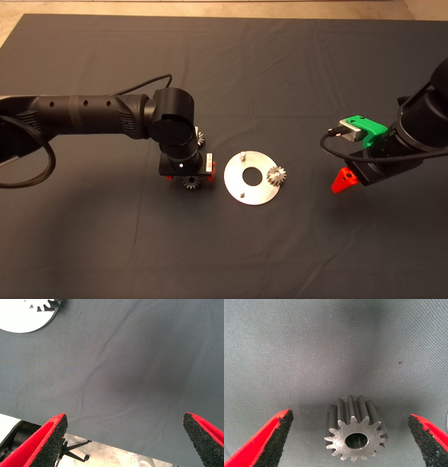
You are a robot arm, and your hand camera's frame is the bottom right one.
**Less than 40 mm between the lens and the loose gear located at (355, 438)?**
no

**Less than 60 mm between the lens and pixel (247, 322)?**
no

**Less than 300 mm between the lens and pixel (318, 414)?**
yes

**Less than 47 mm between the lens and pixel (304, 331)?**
no

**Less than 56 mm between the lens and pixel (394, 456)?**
no

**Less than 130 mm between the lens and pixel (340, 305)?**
yes

